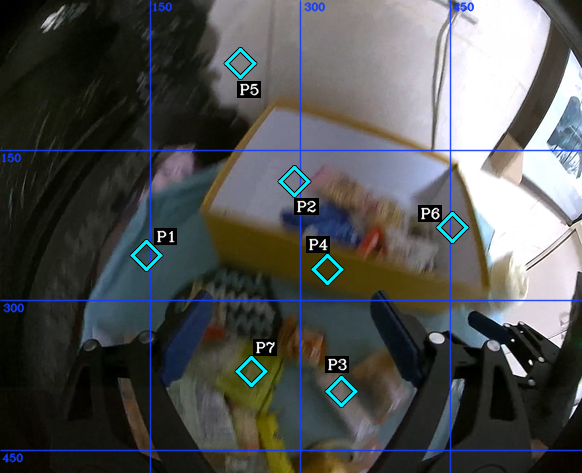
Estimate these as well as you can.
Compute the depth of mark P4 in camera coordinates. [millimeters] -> About 209 millimetres from the camera.
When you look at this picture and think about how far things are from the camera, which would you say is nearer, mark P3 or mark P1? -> Mark P3 is closer to the camera.
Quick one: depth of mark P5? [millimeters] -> Estimated at 278 millimetres.
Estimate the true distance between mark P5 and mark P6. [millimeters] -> About 425 millimetres.
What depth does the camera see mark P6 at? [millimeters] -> Its depth is about 281 millimetres.
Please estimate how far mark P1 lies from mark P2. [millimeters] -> Just about 263 millimetres.
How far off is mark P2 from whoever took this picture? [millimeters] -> I'd say 368 millimetres.
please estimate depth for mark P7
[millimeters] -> That's 191 millimetres.
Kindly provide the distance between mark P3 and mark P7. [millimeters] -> Roughly 100 millimetres in a straight line.
